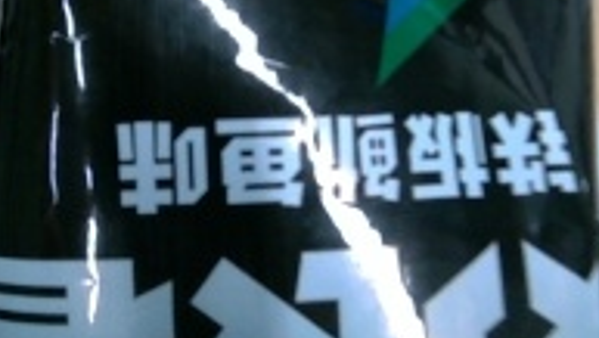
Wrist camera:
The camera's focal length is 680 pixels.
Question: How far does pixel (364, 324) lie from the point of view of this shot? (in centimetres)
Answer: approximately 6.1 centimetres

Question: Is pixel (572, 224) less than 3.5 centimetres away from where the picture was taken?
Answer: no

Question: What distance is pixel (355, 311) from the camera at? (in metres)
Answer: approximately 0.061 metres

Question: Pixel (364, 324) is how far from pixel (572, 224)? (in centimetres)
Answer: approximately 2.1 centimetres

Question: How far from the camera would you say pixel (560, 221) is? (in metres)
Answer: approximately 0.066 metres

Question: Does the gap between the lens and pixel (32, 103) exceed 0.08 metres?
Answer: no

